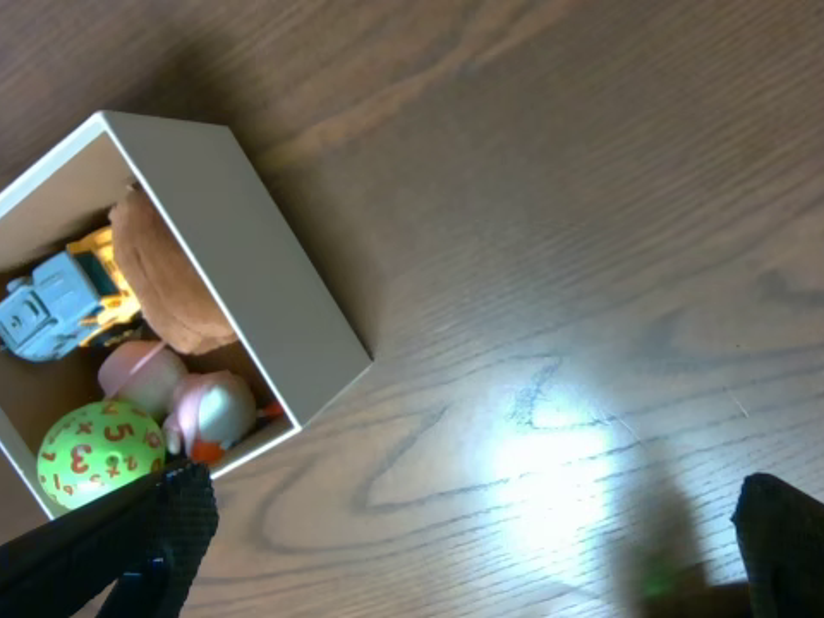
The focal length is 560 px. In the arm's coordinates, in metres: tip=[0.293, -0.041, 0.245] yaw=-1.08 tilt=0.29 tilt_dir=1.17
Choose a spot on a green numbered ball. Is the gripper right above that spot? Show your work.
Green numbered ball: at (103, 447)
Where the gripper would land: (551, 280)
Offset right in the picture ≈ -0.250 m
Offset up in the picture ≈ -0.093 m
Picture right, in the arm's axes = (cos(yaw), sin(yaw)) = (cos(-1.08), sin(-1.08)) = (0.471, -0.882)
Picture up, in the arm's axes = (-sin(yaw), cos(yaw)) = (0.882, 0.471)
Move = offset right × picture right + offset up × picture up = -0.250 × (0.471, -0.882) + (-0.093) × (0.882, 0.471) = (-0.200, 0.177) m
Target = tip + move = (0.293, -0.041) + (-0.200, 0.177) = (0.093, 0.136) m
Distance to move = √((-0.200)² + 0.177²) = 0.267 m
Lined up (within 0.02 m)? 0.267 ≥ 0.02, so no
